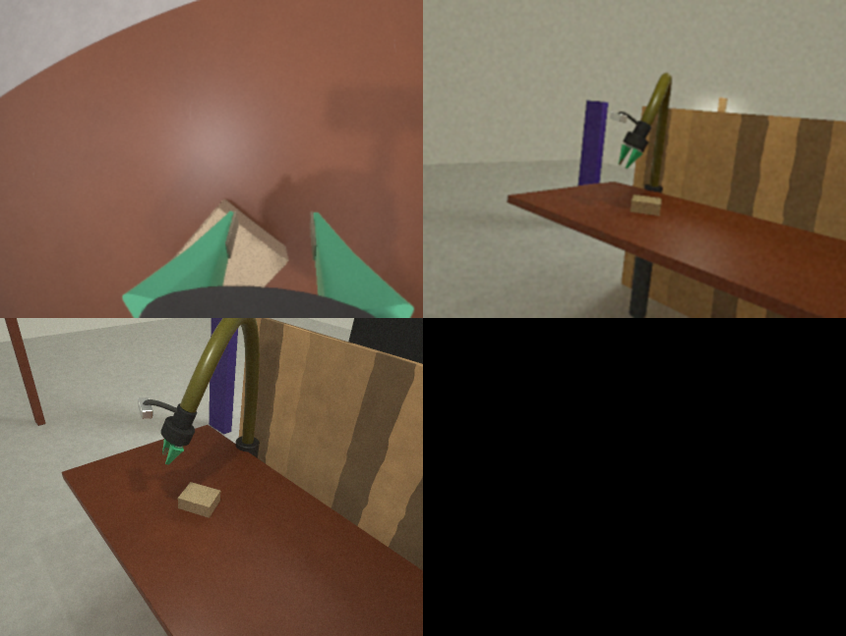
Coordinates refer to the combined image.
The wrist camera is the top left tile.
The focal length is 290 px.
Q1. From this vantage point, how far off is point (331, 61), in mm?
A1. ~277 mm.

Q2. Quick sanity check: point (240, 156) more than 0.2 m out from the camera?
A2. Yes.

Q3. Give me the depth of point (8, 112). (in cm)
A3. ~36.1 cm.

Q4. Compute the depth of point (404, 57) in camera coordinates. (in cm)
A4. ~26.0 cm.

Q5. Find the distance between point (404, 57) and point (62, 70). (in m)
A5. ~0.428 m.

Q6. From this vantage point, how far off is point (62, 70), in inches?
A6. ~13.3 in.

